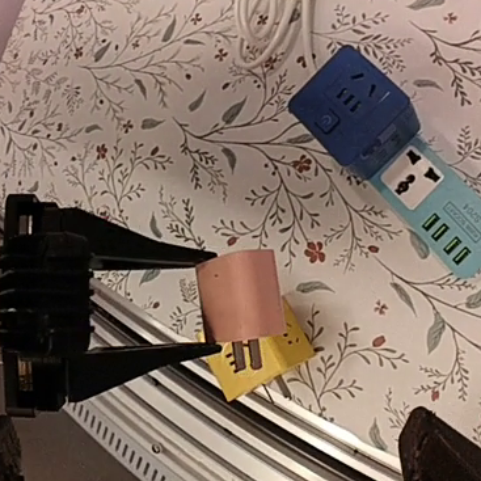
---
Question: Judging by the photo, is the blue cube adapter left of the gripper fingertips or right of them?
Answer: right

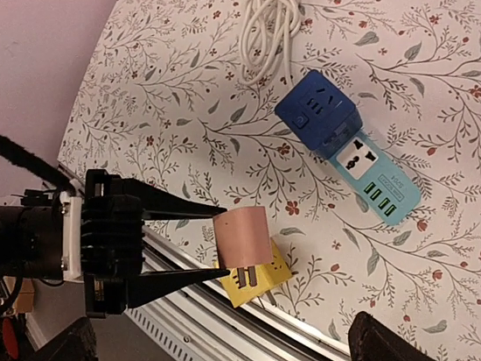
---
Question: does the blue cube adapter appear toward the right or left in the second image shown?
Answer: right

